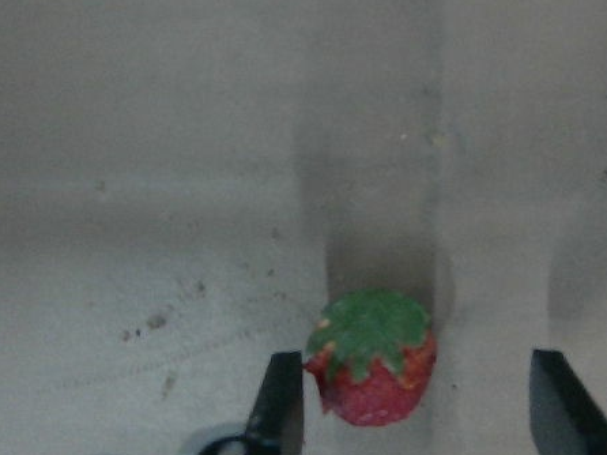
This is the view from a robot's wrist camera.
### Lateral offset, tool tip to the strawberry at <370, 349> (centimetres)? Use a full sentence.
Relative to the jaws, the side-to-side position of the strawberry at <370, 349> is 1.2 cm left.

